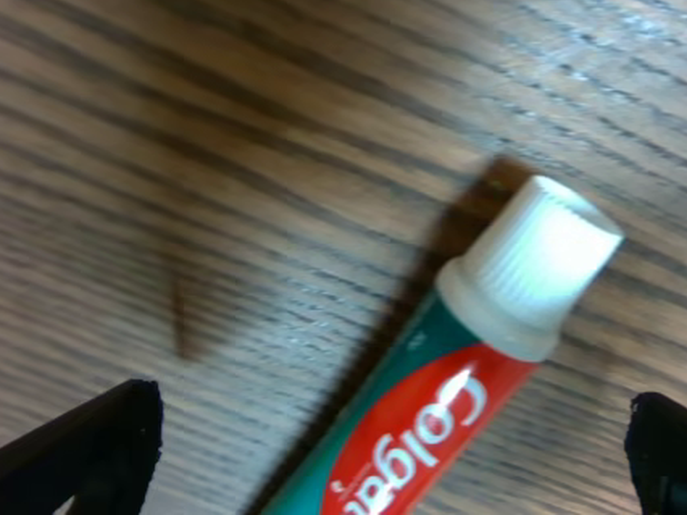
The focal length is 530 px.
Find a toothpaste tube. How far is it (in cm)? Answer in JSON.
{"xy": [478, 338], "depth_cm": 7.9}
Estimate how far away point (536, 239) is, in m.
0.074
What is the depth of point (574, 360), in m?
0.104
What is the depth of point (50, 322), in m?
0.104
